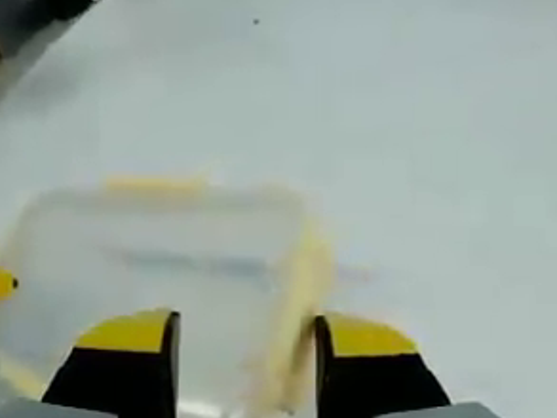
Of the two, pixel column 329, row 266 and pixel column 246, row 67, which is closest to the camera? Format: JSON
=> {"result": "pixel column 329, row 266"}
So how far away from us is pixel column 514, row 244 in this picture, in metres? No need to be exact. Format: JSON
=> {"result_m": 0.19}
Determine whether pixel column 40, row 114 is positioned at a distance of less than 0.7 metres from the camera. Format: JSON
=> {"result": true}
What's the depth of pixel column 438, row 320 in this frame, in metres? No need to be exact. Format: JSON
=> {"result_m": 0.18}
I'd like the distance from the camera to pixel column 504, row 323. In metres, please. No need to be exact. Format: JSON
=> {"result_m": 0.16}
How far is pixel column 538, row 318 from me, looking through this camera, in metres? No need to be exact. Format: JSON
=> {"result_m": 0.16}
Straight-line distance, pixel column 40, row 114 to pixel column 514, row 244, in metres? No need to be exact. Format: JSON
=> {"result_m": 0.54}
